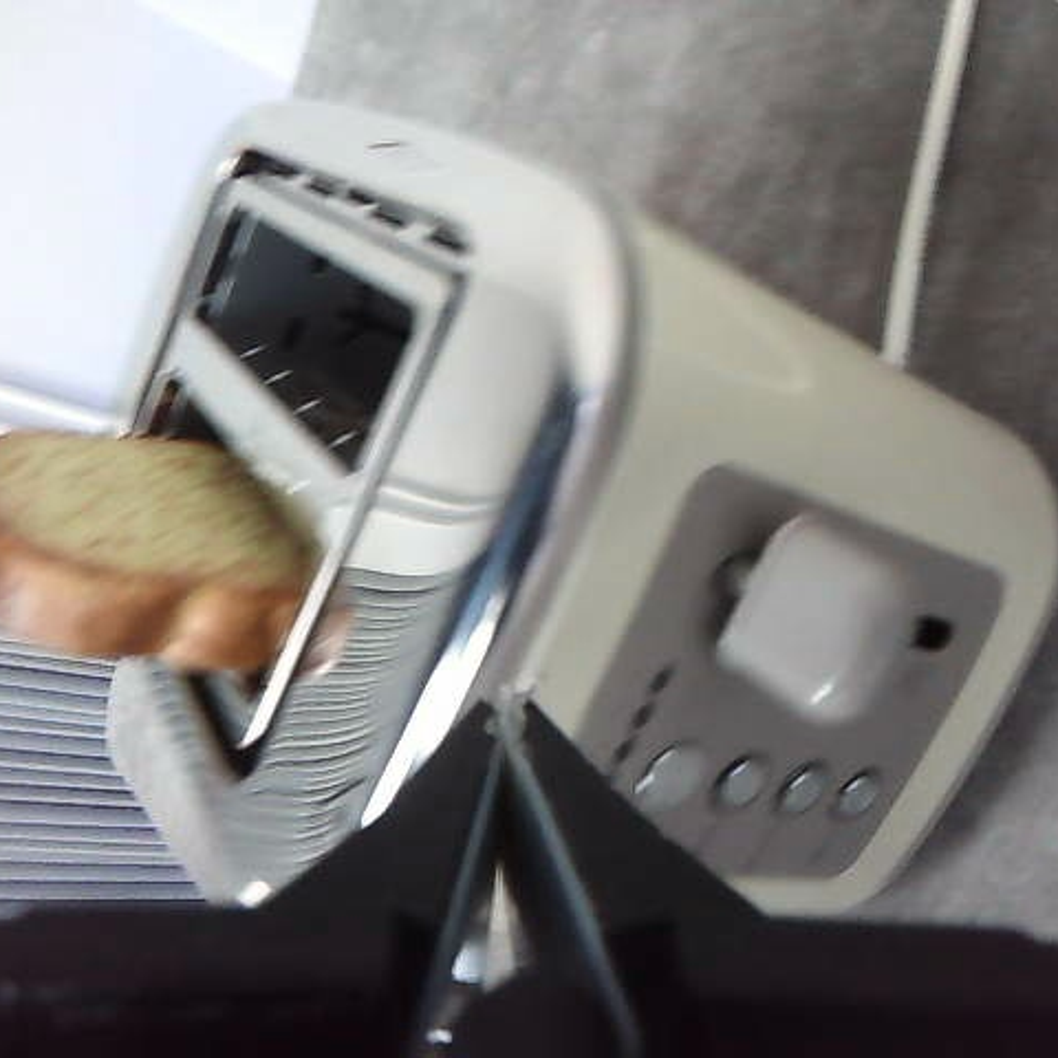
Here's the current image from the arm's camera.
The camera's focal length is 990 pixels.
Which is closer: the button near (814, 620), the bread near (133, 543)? The button.
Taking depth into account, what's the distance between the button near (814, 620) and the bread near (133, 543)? 14.7 cm.
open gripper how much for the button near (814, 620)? 2.8 cm.
